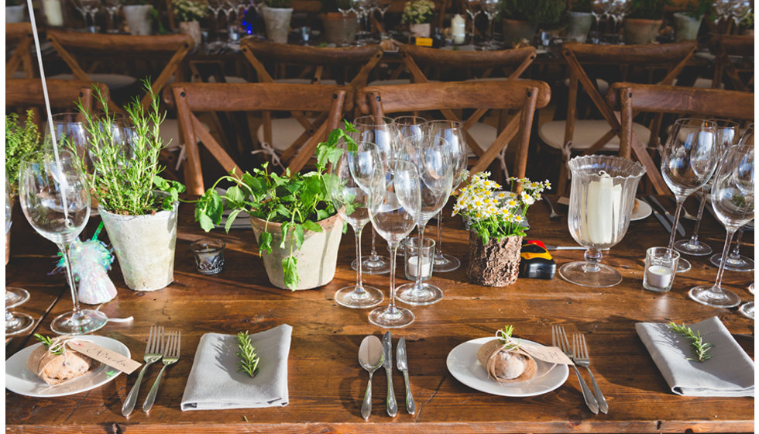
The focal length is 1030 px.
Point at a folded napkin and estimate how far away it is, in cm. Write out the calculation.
Location: (700, 373)
Endpoints: (635, 328), (753, 381)
Size in pixels = √((753 - 635)² + (381 - 328)²) = 129 px
Physical size ≈ 15.7 cm
Distance from the camera = focal length · physical size / size in pixels = 1030 · 15.7 / 129 = 125.4 cm
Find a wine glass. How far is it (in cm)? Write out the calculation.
Location: (59, 221)
Endpoints: (45, 153), (82, 332)
Size in pixels = √((82 - 45)² + (332 - 153)²) = 183 px
Physical size ≈ 23.9 cm
Distance from the camera = focal length · physical size / size in pixels = 1030 · 23.9 / 183 = 134.5 cm
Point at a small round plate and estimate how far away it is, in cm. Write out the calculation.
Location: (484, 384)
Endpoints: (445, 362), (563, 382)
Size in pixels = √((563 - 445)² + (382 - 362)²) = 120 px
Physical size ≈ 14.3 cm
Distance from the camera = focal length · physical size / size in pixels = 1030 · 14.3 / 120 = 122.7 cm
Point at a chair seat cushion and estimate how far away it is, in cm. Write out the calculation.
Location: (585, 134)
Endpoints: (537, 133), (650, 135)
Size in pixels = √((650 - 537)² + (135 - 133)²) = 113 px
Physical size ≈ 34.5 cm
Distance from the camera = focal length · physical size / size in pixels = 1030 · 34.5 / 113 = 314.5 cm
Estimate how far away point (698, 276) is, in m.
1.513
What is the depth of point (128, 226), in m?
1.407
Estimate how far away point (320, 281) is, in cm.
145.9
